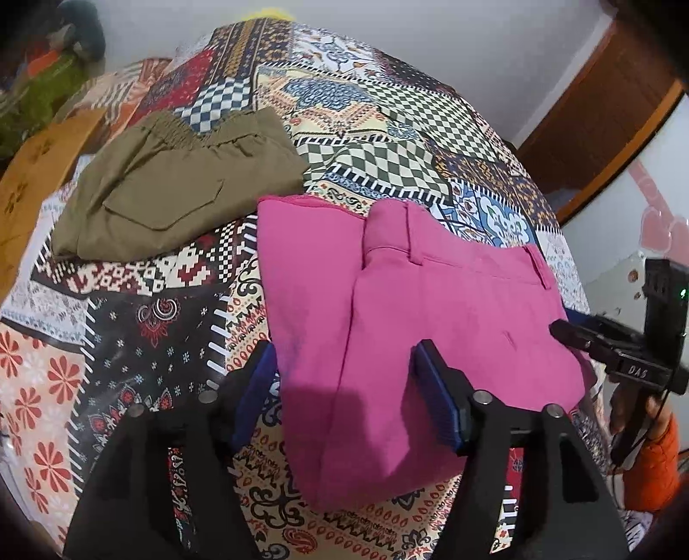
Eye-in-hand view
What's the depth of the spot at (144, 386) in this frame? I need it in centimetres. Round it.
Approx. 13 cm.

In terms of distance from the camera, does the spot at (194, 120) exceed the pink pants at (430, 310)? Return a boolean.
True

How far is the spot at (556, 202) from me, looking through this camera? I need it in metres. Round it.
Approx. 1.29 m.

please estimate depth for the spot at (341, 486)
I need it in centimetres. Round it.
Approx. 8 cm.

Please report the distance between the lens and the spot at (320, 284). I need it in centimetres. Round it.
Approx. 14 cm.

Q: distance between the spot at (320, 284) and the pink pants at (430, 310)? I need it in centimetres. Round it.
Approx. 6 cm.

